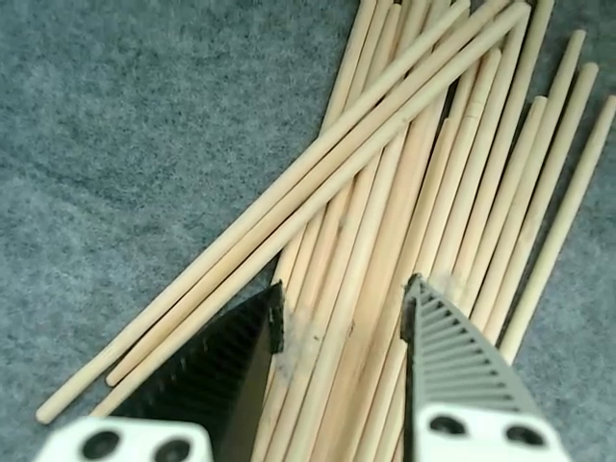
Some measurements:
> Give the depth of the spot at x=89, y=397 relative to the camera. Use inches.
5.5 in.
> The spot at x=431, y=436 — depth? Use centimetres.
7.2 cm.
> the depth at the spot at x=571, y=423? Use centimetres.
15.8 cm.
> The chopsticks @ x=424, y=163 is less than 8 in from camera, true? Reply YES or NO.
YES.
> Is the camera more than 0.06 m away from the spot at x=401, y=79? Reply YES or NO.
YES.
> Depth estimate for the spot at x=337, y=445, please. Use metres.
0.141 m.
